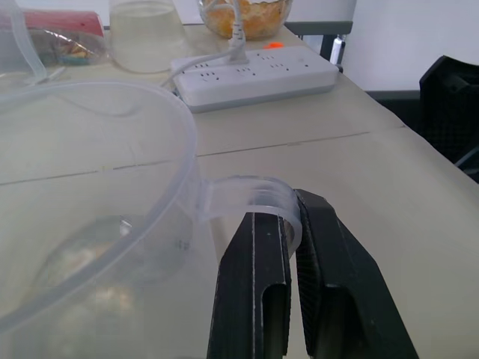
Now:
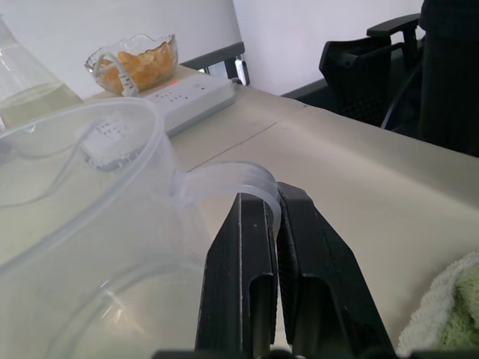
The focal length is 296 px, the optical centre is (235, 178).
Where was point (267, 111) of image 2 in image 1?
[362, 115]
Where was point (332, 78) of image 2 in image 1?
[427, 96]
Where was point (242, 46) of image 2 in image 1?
[350, 27]
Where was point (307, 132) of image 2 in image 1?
[398, 156]
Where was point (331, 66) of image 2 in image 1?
[433, 84]
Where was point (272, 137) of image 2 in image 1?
[359, 145]
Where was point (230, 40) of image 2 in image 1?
[340, 16]
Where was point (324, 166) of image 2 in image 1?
[405, 199]
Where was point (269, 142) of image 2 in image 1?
[355, 149]
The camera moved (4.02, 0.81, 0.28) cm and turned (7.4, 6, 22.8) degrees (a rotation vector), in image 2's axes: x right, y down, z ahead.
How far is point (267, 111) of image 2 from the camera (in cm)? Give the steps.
Same point in image 1: (362, 115)
Lens distortion: small
With the camera's turn undone = (362, 115) rotated by (-7.4, -6, -22.8) degrees = (300, 119)
Parallax in x = 300 − 267 = 33 px
Pixels from centre = 300 − 235 = 65 px
Depth = (focal length × move right − pixels from centre × move ahead) / parallax = (296 × 4.02 − 65 × 0.28) / 33 = (1189.92 − 18.2) / 33 = 1171.72 / 33 = 35.5 cm
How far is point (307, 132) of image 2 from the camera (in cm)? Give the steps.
Same point in image 1: (398, 156)
Lens distortion: small
With the camera's turn undone = (398, 156) rotated by (-7.4, -6, -22.8) degrees = (346, 142)
Parallax in x = 346 − 307 = 39 px
Pixels from centre = 346 − 235 = 111 px
Depth = (focal length × move right − pixels from centre × move ahead) / parallax = (296 × 4.02 − 111 × 0.28) / 39 = (1189.92 − 31.08) / 39 = 1158.84 / 39 = 29.7 cm
